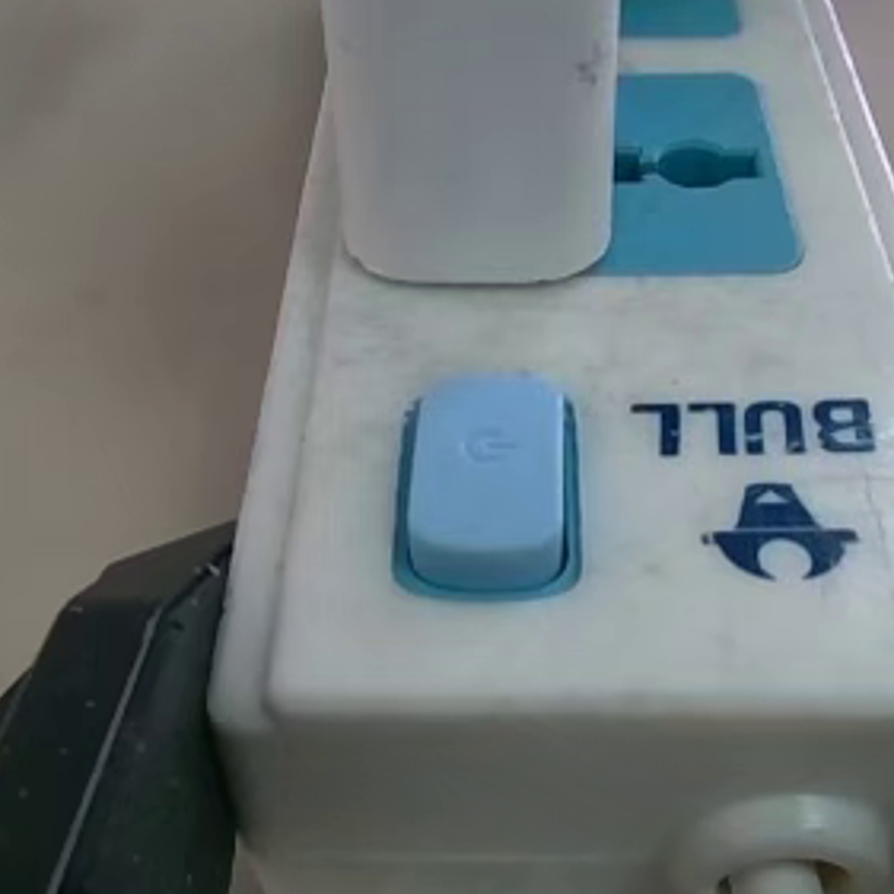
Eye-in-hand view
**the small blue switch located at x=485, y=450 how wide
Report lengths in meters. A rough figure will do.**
~0.01 metres

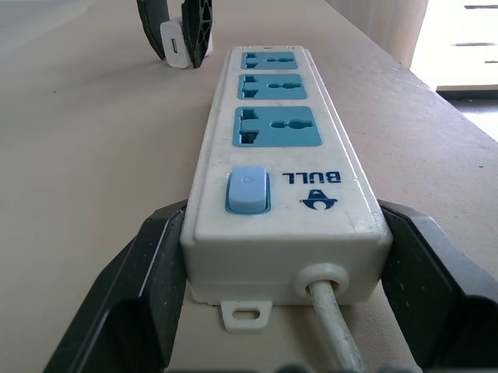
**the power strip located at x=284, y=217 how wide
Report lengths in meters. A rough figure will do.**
~0.06 metres

